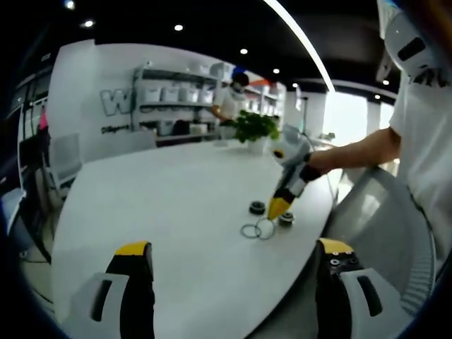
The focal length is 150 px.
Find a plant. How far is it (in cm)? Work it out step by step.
Pixel: (254, 127)
Endpoints: (233, 127), (276, 124)
Apparent span = sqrt((276 - 233)^2 + (127 - 124)^2) = 43 px
True span ≈ 29.9 cm
Distance from the camera = focal length * true span / apparent span = 150 * 29.9 / 43 = 104.3 cm
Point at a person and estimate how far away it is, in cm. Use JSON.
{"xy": [233, 96], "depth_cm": 174.9}
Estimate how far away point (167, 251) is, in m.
0.23
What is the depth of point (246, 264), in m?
0.22
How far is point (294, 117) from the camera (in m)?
4.79
